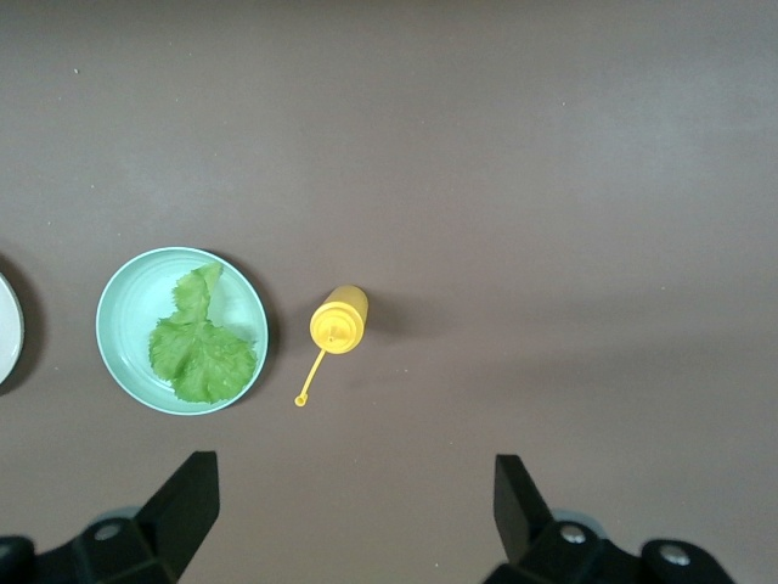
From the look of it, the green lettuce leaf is 0.555m from the camera.
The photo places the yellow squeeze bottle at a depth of 0.412m.
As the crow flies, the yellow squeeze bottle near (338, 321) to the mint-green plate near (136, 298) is 0.291m.
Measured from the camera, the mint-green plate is 0.551m away.
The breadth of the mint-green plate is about 0.199m.
